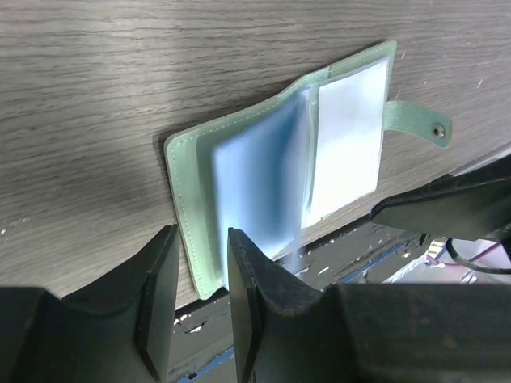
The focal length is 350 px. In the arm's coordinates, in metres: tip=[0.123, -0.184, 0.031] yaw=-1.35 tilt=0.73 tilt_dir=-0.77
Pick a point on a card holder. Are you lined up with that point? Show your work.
Card holder: pixel (192, 145)
Going straight down, the gripper lands at: (179, 216)
Gap right in the picture ≈ 0.007 m
Gap up in the picture ≈ 0.033 m
Picture right, in the arm's axes = (cos(yaw), sin(yaw)) = (cos(-1.35), sin(-1.35)) = (0.219, -0.976)
Picture up, in the arm's axes = (-sin(yaw), cos(yaw)) = (0.976, 0.219)
Move = gap right × picture right + gap up × picture up = 0.007 × (0.219, -0.976) + 0.033 × (0.976, 0.219) = (0.034, 0.000) m
Goal = tip + move = (0.123, -0.184) + (0.034, 0.000) = (0.157, -0.184) m
Length of the move = √(0.034² + 0.000²) = 0.034 m
Lined up (within 0.02 m)? 0.034 ≥ 0.02, so no
